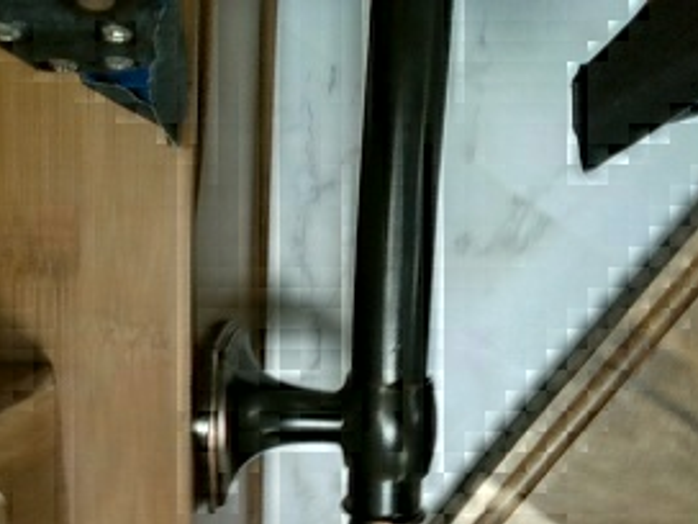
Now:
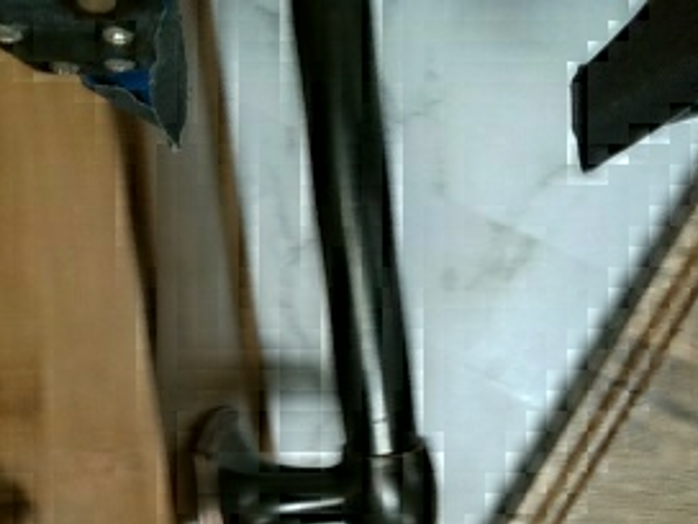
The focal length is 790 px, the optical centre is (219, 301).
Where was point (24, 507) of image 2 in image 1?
[45, 366]
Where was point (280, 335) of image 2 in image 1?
[289, 272]
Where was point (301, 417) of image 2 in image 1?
[299, 354]
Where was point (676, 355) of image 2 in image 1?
[667, 349]
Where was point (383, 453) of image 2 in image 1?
[389, 383]
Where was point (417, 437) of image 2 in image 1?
[424, 374]
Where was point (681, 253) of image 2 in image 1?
[690, 252]
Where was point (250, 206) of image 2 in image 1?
[281, 137]
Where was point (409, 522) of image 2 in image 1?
[405, 452]
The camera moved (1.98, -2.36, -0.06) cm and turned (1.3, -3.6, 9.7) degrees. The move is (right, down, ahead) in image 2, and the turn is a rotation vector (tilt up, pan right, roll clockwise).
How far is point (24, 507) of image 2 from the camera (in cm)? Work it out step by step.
In image 1: (45, 366)
Lens distortion: small
Without the rotation = (45, 366) rotated by (-1.3, 3.6, -9.7) degrees = (111, 407)
Parallax in y = 407 - 507 = -100 px
Pixels from centre = 407 - 301 = 106 px
Depth = (focal length * move down - pixels from centre * move ahead) / parallax = (790 * (-2.36) - 106 * (-0.06)) / (-100) = (-1864.4 - (-6.36)) / (-100) = -1858.04 / (-100) = 18.6 cm
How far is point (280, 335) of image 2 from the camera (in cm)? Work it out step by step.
In image 1: (289, 272)
Lens distortion: small
Without the rotation = (289, 272) rotated by (-1.3, 3.6, -9.7) degrees = (335, 274)
Parallax in y = 274 - 335 = -61 px
Pixels from centre = 274 - 301 = -27 px
Depth = (focal length * move down - pixels from centre * move ahead) / parallax = (790 * (-2.36) - (-27) * (-0.06)) / (-61) = (-1864.4 - 1.62) / (-61) = -1866.02 / (-61) = 30.6 cm
